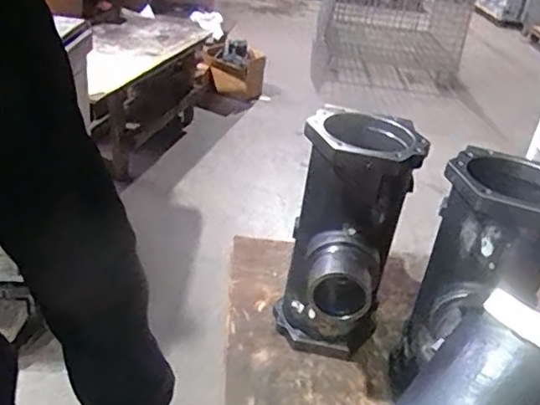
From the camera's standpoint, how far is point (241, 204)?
2.46m

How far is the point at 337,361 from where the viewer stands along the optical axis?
104.5 centimetres

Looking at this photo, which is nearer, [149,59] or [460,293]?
[460,293]

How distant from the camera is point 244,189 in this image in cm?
257.9

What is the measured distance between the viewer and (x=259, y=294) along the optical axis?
115.9cm

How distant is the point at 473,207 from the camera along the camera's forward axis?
80.2cm

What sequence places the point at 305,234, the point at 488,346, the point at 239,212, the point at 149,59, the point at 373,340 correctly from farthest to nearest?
the point at 149,59 > the point at 239,212 > the point at 373,340 > the point at 305,234 > the point at 488,346

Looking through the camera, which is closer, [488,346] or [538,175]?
[488,346]

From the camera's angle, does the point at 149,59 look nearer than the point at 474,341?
No

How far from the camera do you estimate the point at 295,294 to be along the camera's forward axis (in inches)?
40.10

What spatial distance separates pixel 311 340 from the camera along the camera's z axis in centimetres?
102.7

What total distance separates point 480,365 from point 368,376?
1.492ft

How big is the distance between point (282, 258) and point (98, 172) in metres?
0.85

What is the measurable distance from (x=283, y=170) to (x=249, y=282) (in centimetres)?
159.4

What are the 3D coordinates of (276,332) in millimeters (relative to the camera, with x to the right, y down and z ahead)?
(13, 244, 1076)

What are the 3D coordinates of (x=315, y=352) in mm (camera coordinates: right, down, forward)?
(83, 277, 1057)

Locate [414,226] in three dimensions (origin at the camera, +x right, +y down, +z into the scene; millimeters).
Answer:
(694, 115, 2768)

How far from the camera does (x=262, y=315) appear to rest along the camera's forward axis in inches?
43.68

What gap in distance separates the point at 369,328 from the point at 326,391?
159mm

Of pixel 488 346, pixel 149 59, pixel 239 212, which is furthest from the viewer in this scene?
pixel 149 59

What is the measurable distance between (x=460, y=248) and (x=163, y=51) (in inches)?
83.54

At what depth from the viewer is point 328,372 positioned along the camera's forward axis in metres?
1.03

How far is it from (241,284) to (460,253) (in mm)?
482
